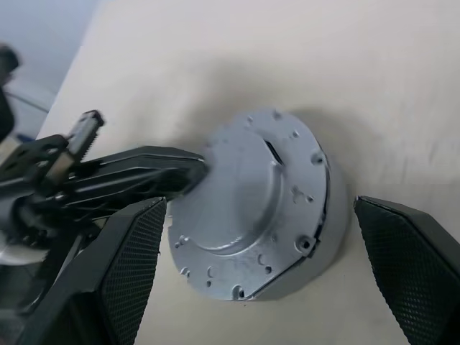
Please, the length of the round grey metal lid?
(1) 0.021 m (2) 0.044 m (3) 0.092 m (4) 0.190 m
3
